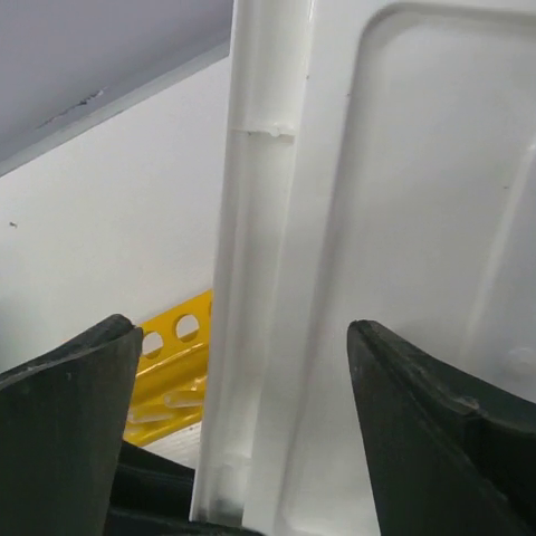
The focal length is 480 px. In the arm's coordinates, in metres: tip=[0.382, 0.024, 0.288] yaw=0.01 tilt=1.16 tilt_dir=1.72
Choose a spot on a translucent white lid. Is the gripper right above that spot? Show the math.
Translucent white lid: at (475, 195)
Going straight down, the gripper lands at: (241, 325)
Offset right in the picture ≈ 0.069 m
Offset up in the picture ≈ 0.032 m
Picture right, in the arm's axes = (cos(yaw), sin(yaw)) = (cos(0.01), sin(0.01)) = (1.000, 0.010)
Picture up, in the arm's axes = (-sin(yaw), cos(yaw)) = (-0.010, 1.000)
Move = offset right × picture right + offset up × picture up = 0.069 × (1.000, 0.010) + 0.032 × (-0.010, 1.000) = (0.069, 0.033) m
Target = tip + move = (0.382, 0.024) + (0.069, 0.033) = (0.451, 0.057) m
Distance to move = √(0.069² + 0.033²) = 0.076 m
Lined up (within 0.02 m)? 0.076 ≥ 0.02, so no
